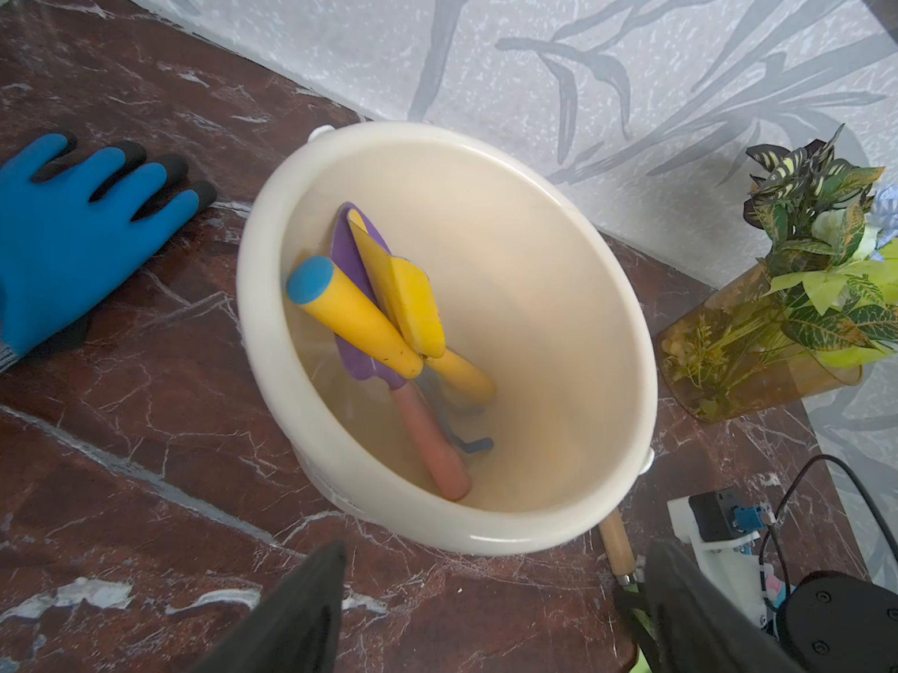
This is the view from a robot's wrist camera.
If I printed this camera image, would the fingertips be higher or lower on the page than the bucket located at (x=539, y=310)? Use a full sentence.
The fingertips are lower in the camera image.
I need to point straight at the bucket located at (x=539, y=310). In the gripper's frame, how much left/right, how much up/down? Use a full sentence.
It's 37 millimeters right and 27 millimeters down in the gripper's frame.
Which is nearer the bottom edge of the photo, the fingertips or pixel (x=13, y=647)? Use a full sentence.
Pixel (x=13, y=647) is nearer the bottom of the photo than the fingertips.
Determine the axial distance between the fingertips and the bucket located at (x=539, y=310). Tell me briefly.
218 millimeters forward.
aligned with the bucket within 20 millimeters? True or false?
false
